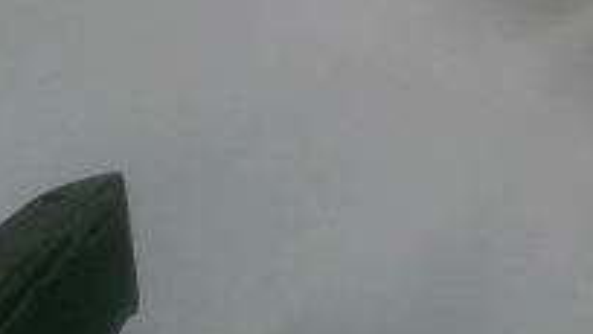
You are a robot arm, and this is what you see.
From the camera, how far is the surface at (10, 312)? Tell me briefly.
6.6 centimetres, roughly.
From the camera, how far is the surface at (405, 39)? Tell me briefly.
21.1 centimetres, roughly.
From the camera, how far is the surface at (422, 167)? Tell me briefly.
17.7 centimetres, roughly.
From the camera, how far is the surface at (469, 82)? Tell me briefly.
20.0 centimetres, roughly.
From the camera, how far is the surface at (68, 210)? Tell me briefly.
8.3 centimetres, roughly.
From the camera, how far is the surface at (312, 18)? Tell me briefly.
21.6 centimetres, roughly.
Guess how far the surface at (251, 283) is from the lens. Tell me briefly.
Roughly 15.3 centimetres from the viewpoint.
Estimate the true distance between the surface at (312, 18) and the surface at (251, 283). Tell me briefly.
10.1 centimetres
